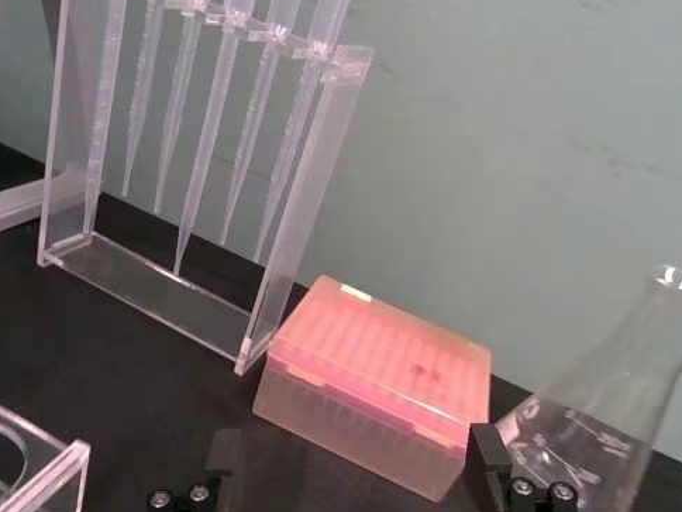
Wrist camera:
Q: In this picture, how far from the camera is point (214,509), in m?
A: Somewhere near 0.131 m.
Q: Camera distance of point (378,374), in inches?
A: It's roughly 11.5 in from the lens.
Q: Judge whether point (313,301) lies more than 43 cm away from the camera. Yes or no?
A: No
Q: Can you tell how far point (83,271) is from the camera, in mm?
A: Looks like 359 mm.
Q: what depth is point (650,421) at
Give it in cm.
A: The depth is 28.1 cm.
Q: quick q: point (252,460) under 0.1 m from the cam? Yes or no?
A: No
